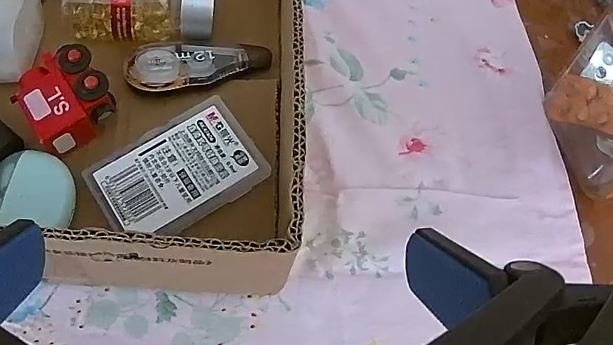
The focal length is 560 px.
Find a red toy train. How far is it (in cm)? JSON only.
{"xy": [60, 103], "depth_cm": 29.1}
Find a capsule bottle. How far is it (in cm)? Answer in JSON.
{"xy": [136, 6], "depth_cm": 32.2}
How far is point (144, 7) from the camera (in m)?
0.33
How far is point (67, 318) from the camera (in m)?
0.27
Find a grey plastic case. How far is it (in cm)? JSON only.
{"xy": [177, 174], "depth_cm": 29.1}
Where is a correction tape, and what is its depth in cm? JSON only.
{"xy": [192, 65], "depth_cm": 32.7}
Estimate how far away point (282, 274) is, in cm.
24.3
